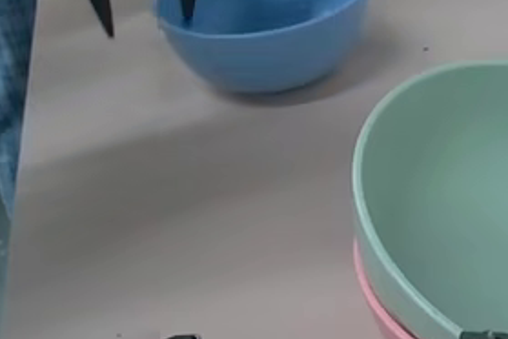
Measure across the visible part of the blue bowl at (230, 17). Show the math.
Real size ~ 12.1 cm
Edges: (159, 17), (363, 17)
Apparent size = 363 - 159 = 204 px
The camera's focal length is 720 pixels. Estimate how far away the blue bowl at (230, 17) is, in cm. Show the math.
Depth = focal length * real size / apparent size = 720 * 12.1 / 204 = 42.7 cm
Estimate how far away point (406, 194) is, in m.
0.264
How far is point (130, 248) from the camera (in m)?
0.361
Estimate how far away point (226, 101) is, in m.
0.442
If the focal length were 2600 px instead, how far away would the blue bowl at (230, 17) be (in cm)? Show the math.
Depth = focal length * real size / apparent size = 2600 * 12.1 / 204 = 154.2 cm
